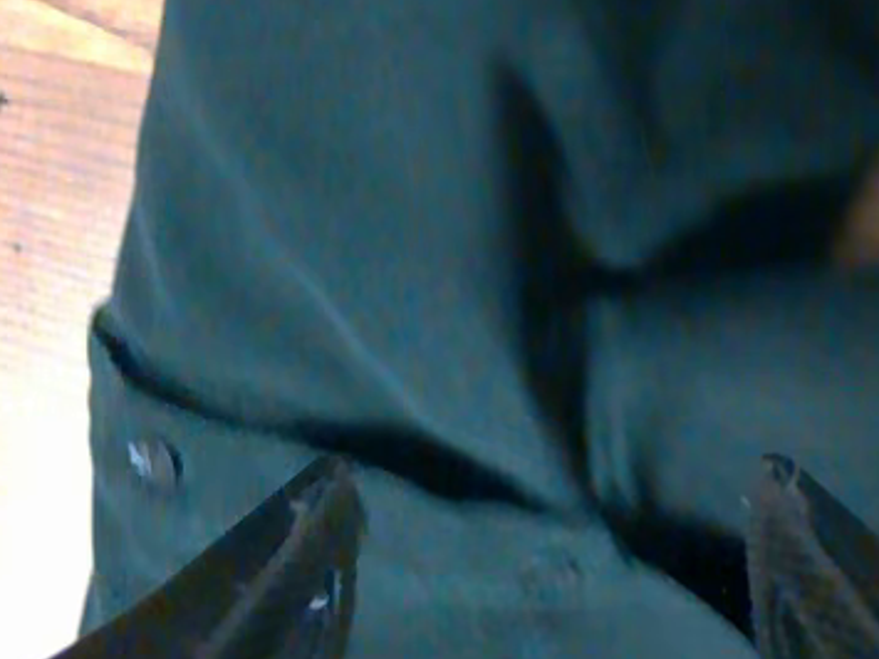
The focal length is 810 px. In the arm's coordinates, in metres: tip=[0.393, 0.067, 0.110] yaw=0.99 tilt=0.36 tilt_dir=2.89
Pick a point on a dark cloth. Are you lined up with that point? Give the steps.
Dark cloth: at (538, 26)
Where the gripper would land: (607, 329)
Offset right in the picture ≈ -0.016 m
Offset up in the picture ≈ 0.072 m
Picture right, in the arm's axes = (cos(yaw), sin(yaw)) = (cos(0.99), sin(0.99)) = (0.549, 0.836)
Picture up, in the arm's axes = (-sin(yaw), cos(yaw)) = (-0.836, 0.549)
Move = offset right × picture right + offset up × picture up = -0.016 × (0.549, 0.836) + 0.072 × (-0.836, 0.549) = (-0.069, 0.026) m
Goal = tip + move = (0.393, 0.067) + (-0.069, 0.026) = (0.324, 0.093) m
Length of the move = √((-0.069)² + 0.026²) = 0.074 m
Lined up (within 0.02 m)? 0.074 ≥ 0.02, so no
